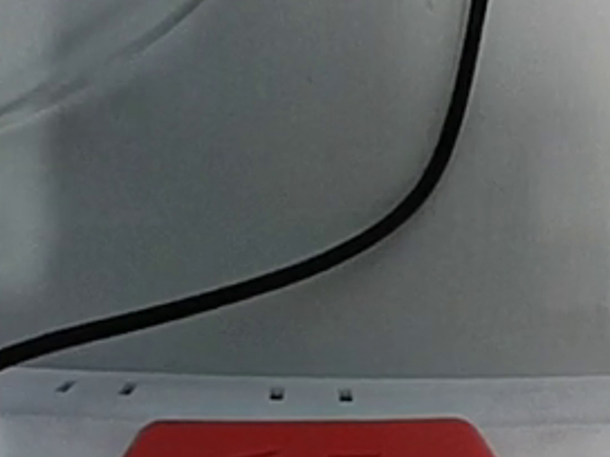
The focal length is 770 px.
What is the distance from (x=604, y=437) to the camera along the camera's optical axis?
5.46 inches

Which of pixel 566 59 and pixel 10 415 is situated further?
pixel 566 59

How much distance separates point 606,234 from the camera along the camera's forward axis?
170mm

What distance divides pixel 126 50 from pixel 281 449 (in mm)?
102

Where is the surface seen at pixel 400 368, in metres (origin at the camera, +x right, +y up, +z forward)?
(0.021, -0.032, 0.171)

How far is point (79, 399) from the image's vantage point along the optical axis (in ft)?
0.484

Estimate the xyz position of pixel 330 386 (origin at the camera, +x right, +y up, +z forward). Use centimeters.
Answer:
(0.6, -3.5, 16.6)

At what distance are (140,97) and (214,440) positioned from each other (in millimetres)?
87

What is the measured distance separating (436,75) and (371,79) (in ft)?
0.049

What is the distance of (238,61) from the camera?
6.68 inches

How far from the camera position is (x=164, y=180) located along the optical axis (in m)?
0.170

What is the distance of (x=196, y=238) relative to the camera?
170 millimetres

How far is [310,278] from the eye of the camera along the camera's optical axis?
0.170m

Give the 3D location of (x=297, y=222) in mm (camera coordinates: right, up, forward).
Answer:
(-2, 1, 170)

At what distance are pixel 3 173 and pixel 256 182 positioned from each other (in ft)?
0.195

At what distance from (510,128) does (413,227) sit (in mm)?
32

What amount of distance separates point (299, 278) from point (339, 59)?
5.0cm

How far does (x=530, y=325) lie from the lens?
171 mm

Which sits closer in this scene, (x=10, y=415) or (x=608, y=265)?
(x=10, y=415)

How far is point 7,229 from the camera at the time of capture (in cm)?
17.0
